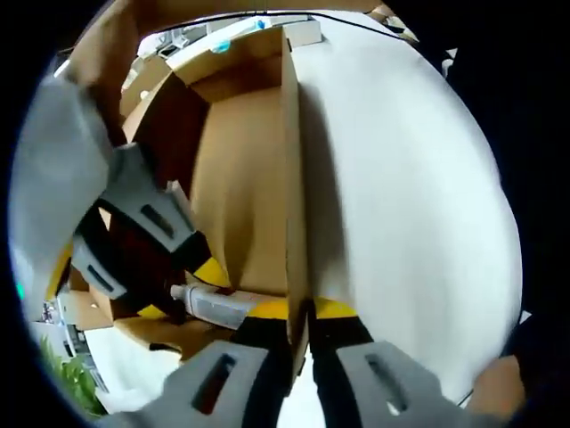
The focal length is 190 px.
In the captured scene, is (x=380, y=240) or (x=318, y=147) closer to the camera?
(x=380, y=240)

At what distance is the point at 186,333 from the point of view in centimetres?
10.5

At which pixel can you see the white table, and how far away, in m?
[410,205], 0.149 m

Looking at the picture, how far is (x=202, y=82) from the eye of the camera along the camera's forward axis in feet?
0.600

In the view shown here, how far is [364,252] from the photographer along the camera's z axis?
14.8 centimetres

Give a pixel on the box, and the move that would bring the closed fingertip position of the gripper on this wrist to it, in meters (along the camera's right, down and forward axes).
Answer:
(240, 196), offset (-0.056, -0.070, 0.058)

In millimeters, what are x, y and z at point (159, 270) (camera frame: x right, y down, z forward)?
(-148, 58, 153)

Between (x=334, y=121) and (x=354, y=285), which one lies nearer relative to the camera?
(x=354, y=285)

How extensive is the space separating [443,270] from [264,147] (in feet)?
0.717

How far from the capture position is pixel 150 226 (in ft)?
0.281

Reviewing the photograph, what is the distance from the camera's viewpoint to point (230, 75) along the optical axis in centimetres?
18.1

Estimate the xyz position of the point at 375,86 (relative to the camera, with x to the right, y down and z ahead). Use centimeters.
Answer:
(10.1, -17.1, 18.9)

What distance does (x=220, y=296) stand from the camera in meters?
0.141

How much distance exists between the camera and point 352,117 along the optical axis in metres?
0.182

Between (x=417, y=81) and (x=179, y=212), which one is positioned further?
(x=417, y=81)

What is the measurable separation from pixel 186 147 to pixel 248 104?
99 mm

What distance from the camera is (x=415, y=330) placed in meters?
0.121

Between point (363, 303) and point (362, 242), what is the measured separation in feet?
0.173

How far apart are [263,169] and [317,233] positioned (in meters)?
0.084
